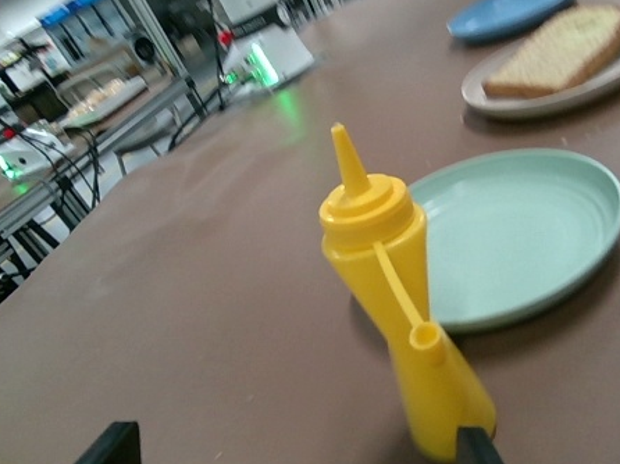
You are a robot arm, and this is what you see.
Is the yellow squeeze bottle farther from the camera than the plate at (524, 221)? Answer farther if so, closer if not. closer
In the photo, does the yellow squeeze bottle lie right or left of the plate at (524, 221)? left
